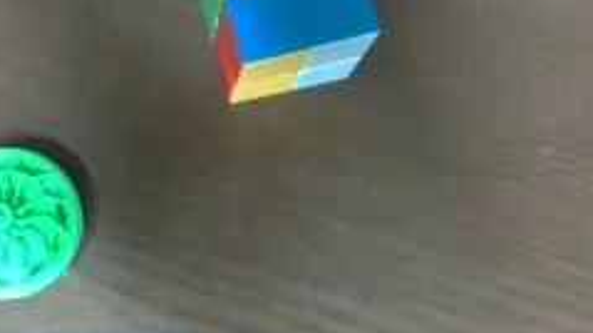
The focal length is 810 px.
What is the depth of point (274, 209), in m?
0.306
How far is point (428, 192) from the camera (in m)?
0.313
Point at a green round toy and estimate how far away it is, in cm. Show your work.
Pixel: (8, 224)
Edge pixels: (7, 147), (7, 299)
Span in pixels = 299 - 147 = 152 px
Real span ~ 5.2 cm
Depth = focal length * real span / span in pixels = 810 * 5.2 / 152 = 27.7 cm
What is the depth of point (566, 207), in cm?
31.7
